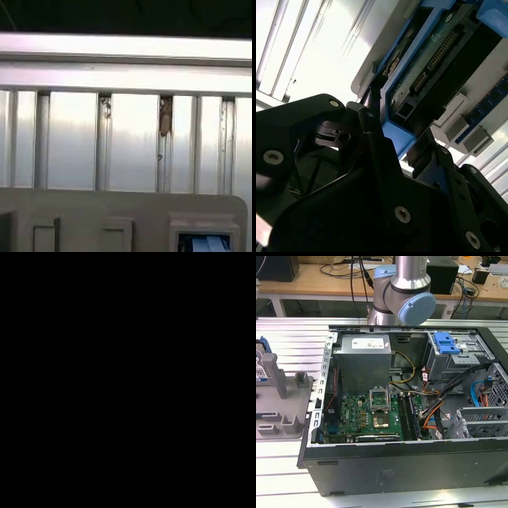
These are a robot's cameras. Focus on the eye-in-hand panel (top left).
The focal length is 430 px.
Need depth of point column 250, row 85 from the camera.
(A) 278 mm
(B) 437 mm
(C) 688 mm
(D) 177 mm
A
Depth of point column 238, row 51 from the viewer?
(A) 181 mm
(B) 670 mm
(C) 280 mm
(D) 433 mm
C
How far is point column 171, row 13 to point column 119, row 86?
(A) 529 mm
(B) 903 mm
B
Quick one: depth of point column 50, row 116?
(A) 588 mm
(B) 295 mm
B
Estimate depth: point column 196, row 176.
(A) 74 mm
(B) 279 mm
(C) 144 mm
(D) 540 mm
B
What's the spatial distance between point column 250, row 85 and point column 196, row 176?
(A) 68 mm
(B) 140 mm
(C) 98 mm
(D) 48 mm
A
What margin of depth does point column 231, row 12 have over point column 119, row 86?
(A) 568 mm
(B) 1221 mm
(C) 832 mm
C
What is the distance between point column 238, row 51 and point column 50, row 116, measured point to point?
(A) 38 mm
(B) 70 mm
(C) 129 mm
C
